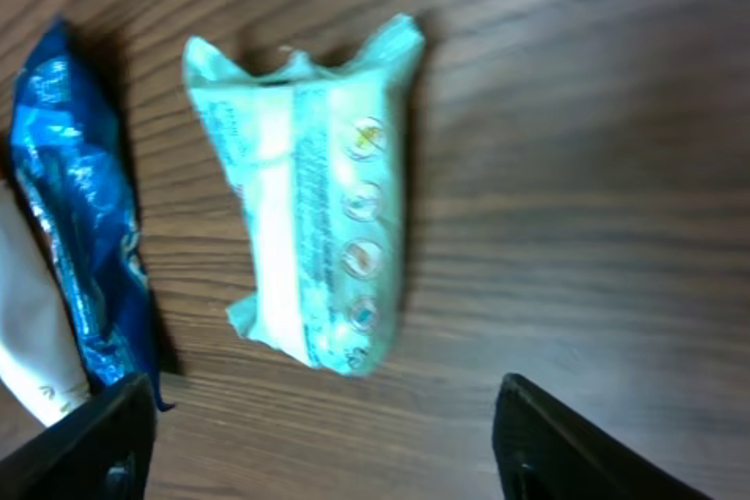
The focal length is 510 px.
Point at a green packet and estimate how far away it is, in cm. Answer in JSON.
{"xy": [303, 123], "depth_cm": 14.5}
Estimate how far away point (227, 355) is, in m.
0.254
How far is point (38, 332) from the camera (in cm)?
29.1
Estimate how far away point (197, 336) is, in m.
0.260
